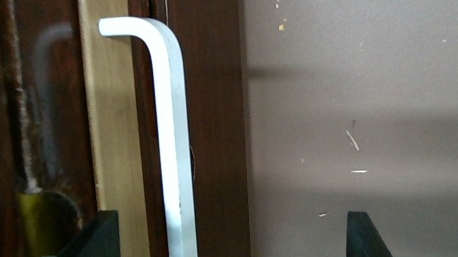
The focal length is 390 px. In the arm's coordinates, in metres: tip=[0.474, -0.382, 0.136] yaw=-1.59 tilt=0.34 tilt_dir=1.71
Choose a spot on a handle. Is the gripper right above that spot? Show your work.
Handle: at (170, 130)
Spot straight below the gripper: (306, 128)
Gap right in the image: about -0.019 m
Gap up in the image: about 0.042 m
Image right, in the arm's axes = (cos(yaw), sin(yaw)) = (cos(-1.59), sin(-1.59)) = (-0.019, -1.000)
Image up, in the arm's axes = (-sin(yaw), cos(yaw)) = (1.000, -0.019)
Move = gap right * image right + gap up * image up = -0.019 * (-0.019, -1.000) + 0.042 * (1.000, -0.019) = (0.042, 0.018) m
Goal = tip + move = (0.474, -0.382) + (0.042, 0.018) = (0.516, -0.364) m
Length of the move = sqrt(0.042^2 + 0.018^2) = 0.046 m
Lined up (within 0.02 m)? 0.046 >= 0.02, so no
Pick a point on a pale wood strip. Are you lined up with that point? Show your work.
Pale wood strip: at (115, 130)
Spot straight below the gripper: (306, 128)
Gap right in the image: about -0.047 m
Gap up in the image: about 0.039 m
Image right, in the arm's axes = (cos(yaw), sin(yaw)) = (cos(-1.59), sin(-1.59)) = (-0.019, -1.000)
Image up, in the arm's axes = (-sin(yaw), cos(yaw)) = (1.000, -0.019)
Move = gap right * image right + gap up * image up = -0.047 * (-0.019, -1.000) + 0.039 * (1.000, -0.019) = (0.040, 0.046) m
Goal = tip + move = (0.474, -0.382) + (0.040, 0.046) = (0.514, -0.336) m
Length of the move = sqrt(0.040^2 + 0.046^2) = 0.061 m
Lined up (within 0.02 m)? 0.061 >= 0.02, so no
